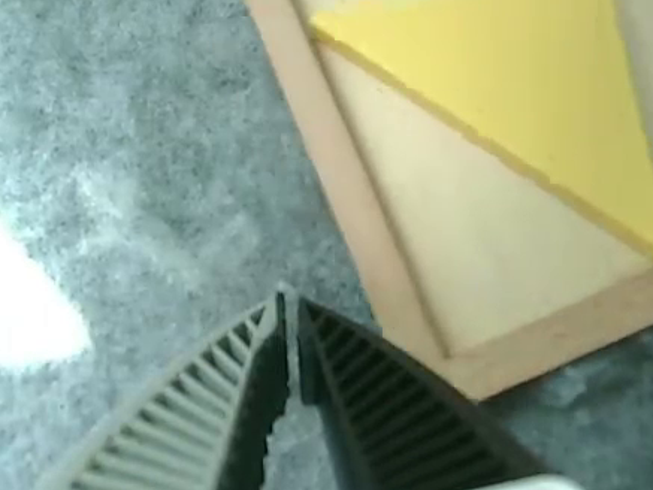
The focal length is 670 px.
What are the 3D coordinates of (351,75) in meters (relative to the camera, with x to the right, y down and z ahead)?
(0.006, -0.041, 0.160)

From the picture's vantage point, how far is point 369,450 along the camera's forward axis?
0.086 metres

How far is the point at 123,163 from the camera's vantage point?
0.169 meters

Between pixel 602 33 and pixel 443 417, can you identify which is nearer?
pixel 443 417

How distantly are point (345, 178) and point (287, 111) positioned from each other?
0.026 meters

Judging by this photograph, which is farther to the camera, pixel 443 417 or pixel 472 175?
pixel 472 175

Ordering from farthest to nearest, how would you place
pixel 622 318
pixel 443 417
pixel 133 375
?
1. pixel 133 375
2. pixel 622 318
3. pixel 443 417

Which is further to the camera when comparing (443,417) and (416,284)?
(416,284)

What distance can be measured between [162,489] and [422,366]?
4.2 cm

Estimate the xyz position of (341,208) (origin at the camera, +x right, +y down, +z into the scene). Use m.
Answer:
(0.003, -0.008, 0.149)

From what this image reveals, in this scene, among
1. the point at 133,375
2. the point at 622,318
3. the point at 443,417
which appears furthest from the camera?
the point at 133,375

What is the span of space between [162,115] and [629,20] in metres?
0.114

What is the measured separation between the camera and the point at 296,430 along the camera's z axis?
0.148m

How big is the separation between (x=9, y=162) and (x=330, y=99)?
0.085 m

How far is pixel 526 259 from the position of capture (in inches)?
5.71

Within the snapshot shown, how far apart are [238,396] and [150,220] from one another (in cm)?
7.8

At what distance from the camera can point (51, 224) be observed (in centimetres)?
16.9

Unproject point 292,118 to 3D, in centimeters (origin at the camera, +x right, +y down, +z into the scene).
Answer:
(-0.8, -3.1, 16.3)

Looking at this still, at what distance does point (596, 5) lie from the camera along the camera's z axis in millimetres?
150

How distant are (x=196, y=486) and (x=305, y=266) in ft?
0.257

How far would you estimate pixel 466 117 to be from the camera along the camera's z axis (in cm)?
14.8

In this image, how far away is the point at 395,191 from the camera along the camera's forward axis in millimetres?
153

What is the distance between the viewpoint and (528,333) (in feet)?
0.458
